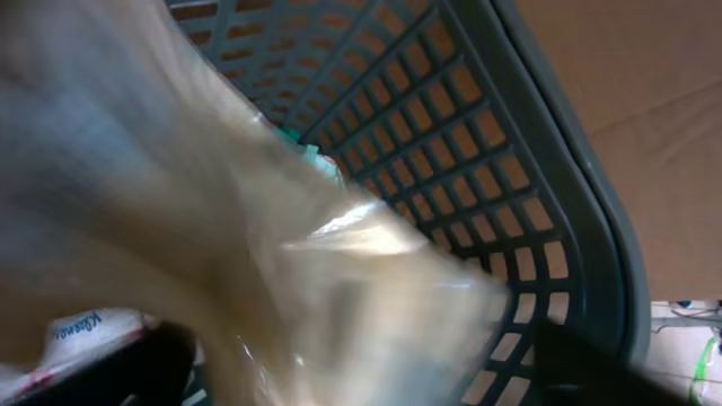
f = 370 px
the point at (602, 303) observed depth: 22.5 cm.
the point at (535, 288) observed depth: 26.3 cm.
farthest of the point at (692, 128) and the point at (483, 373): The point at (692, 128).
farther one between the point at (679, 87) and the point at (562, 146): The point at (679, 87).
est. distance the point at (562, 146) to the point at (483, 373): 15.2 cm.
